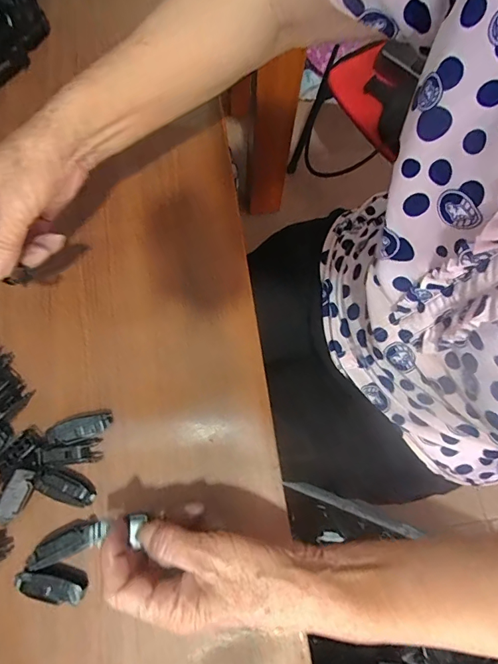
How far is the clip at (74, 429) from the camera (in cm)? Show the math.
Edge pixels: (44, 436), (113, 421)
True size ≈ 5.7 cm
Size in the image = √((113 − 44)² + (436 − 421)²) = 71 px
Focal length ≈ 410 px
Distance = focal length × true size ÷ size in the image = 410 × 5.7 ÷ 71 = 32.9 cm
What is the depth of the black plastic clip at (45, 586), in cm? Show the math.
Edge pixels: (15, 581), (83, 596)
True size ≈ 5.1 cm
Size in the image = √((83 − 15)² + (596 − 581)²) = 70 px
Distance = focal length × true size ÷ size in the image = 410 × 5.1 ÷ 70 = 29.9 cm
